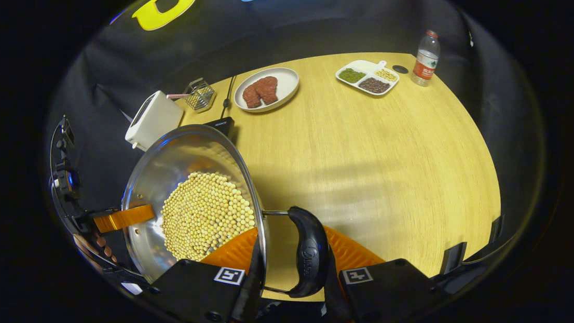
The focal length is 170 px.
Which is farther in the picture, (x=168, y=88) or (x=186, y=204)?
(x=168, y=88)

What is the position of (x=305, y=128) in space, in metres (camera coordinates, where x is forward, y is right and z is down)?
(0.372, 0.042, -0.087)

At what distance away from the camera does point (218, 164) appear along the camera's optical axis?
0.20 metres

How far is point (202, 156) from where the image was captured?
20.1 centimetres

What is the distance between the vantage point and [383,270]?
0.06m

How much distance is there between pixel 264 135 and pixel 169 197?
263mm

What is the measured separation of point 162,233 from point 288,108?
0.43 m

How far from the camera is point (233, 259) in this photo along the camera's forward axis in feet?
0.27

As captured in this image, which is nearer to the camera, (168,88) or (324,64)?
(324,64)

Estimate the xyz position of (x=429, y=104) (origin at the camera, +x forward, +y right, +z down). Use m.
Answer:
(0.289, 0.371, -0.167)

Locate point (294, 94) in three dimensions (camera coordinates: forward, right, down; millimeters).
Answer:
(415, 18, -205)

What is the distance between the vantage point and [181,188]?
22.7 centimetres

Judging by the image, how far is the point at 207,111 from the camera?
0.52 metres

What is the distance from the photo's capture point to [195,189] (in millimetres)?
218

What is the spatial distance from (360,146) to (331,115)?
0.12 meters

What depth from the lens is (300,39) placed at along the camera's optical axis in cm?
44.8

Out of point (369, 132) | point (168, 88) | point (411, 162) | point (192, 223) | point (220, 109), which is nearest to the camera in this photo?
point (192, 223)

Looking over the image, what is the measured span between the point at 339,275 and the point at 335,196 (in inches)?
8.79

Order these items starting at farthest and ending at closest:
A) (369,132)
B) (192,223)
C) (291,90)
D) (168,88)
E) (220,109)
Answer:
1. (168,88)
2. (220,109)
3. (291,90)
4. (369,132)
5. (192,223)

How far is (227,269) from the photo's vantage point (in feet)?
0.22

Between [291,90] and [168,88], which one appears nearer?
[291,90]

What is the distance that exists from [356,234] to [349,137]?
0.21 meters
